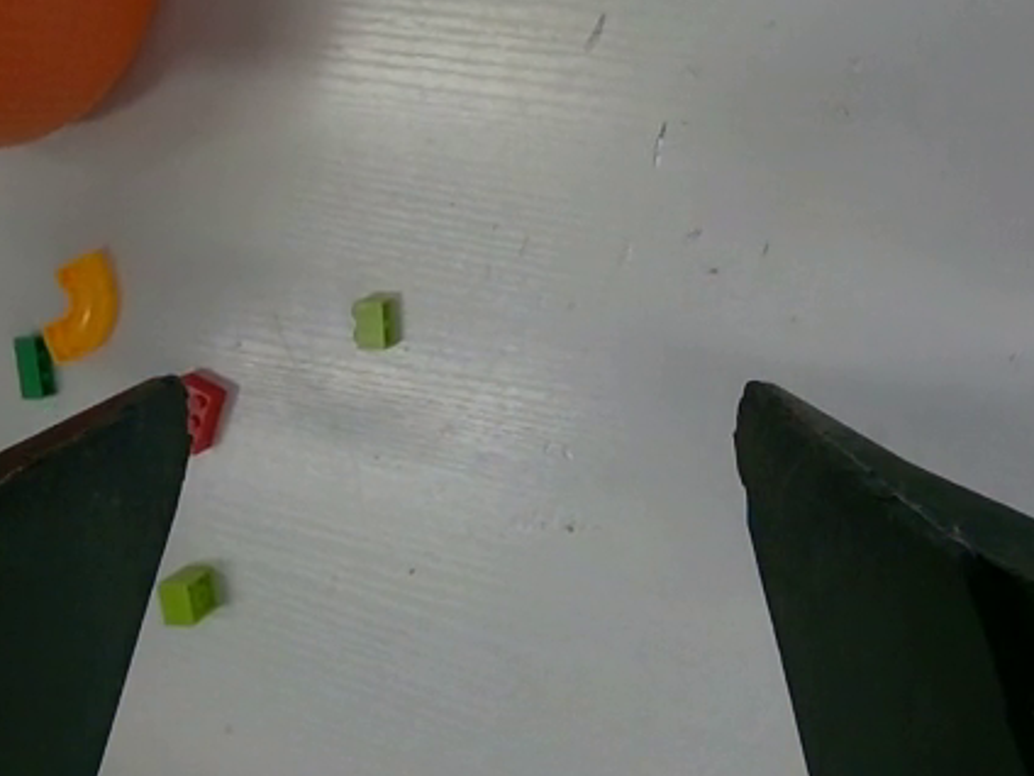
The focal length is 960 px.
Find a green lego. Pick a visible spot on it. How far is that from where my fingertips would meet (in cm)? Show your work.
Where the fingertips would meet: pixel (457, 402), depth ≈ 14.9 cm
Green lego: pixel (193, 591), depth ≈ 33.9 cm
Ahead = object depth - fingertip depth = 33.9 - 14.9 = 19.0 cm
Right of the fingertips ≈ -10.1 cm
Down from the fingertips ≈ 9.1 cm
Straight-line distance = √(ahead² + right² + down²) = √(19.0² + (-10.1)² + 9.1²) = 23.4 cm
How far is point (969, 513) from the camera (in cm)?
9.1
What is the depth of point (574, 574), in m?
0.302
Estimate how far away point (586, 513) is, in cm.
29.8
